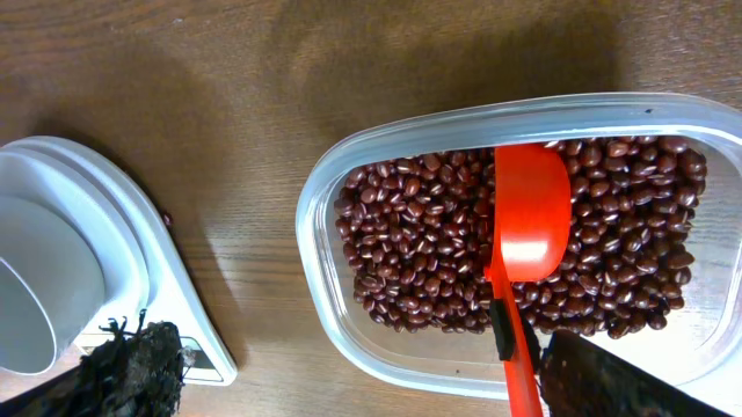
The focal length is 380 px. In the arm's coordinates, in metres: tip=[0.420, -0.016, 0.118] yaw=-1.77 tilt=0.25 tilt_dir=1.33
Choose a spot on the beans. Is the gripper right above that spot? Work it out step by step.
Beans: at (405, 242)
Where the gripper would land: (412, 220)
Offset right in the image ≈ -0.003 m
Offset up in the image ≈ -0.011 m
Image right, in the arm's axes = (cos(yaw), sin(yaw)) = (cos(-1.77), sin(-1.77)) = (-0.198, -0.980)
Image up, in the arm's axes = (-sin(yaw), cos(yaw)) = (0.980, -0.198)
Move = offset right × image right + offset up × image up = -0.003 × (-0.198, -0.980) + (-0.011) × (0.980, -0.198) = (-0.010, 0.005) m
Target = tip + move = (0.420, -0.016) + (-0.010, 0.005) = (0.410, -0.011) m
Distance to move = √((-0.010)² + 0.005²) = 0.011 m
Lined up (within 0.02 m)? 0.011 < 0.02, so yes
